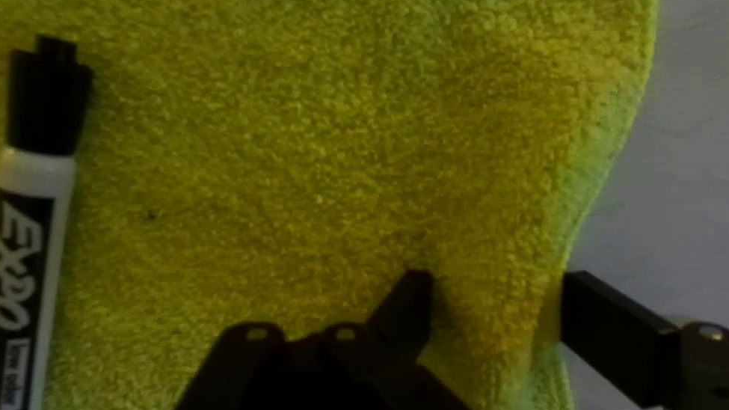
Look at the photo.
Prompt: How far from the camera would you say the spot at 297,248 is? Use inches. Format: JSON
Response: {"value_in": 6.3}

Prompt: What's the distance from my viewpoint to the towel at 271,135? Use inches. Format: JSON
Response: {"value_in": 6.1}

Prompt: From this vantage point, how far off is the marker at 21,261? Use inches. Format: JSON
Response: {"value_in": 6.0}

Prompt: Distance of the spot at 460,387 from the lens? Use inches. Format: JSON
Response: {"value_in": 6.0}

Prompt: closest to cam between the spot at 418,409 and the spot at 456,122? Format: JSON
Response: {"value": "spot at 418,409"}

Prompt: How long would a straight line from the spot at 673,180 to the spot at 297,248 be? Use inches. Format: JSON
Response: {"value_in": 4.4}

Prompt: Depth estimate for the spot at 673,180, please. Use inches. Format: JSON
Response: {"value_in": 6.2}

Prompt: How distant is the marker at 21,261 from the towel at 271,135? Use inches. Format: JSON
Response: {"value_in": 3.0}

